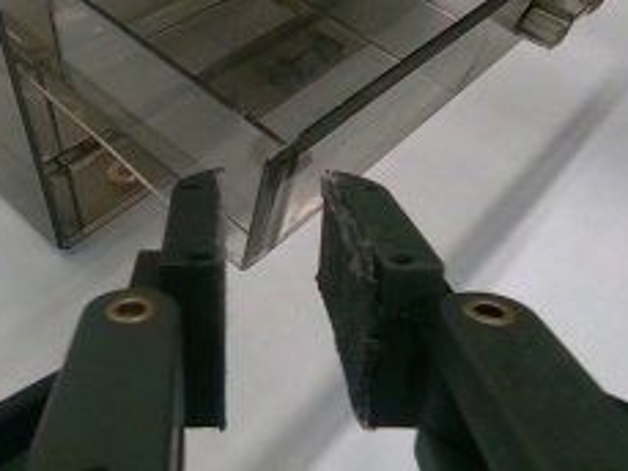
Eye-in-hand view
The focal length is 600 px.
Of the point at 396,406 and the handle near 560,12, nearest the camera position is the point at 396,406.
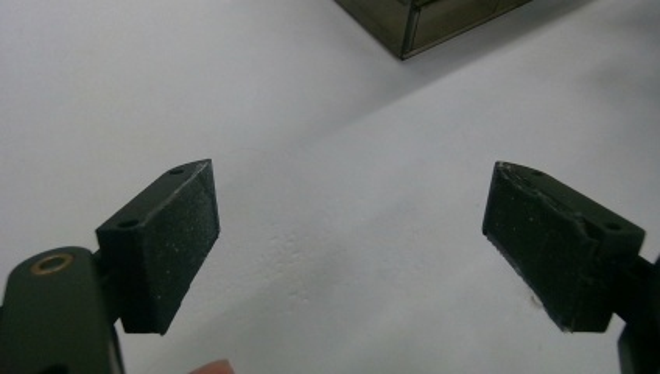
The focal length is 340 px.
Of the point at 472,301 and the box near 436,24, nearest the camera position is the point at 472,301.
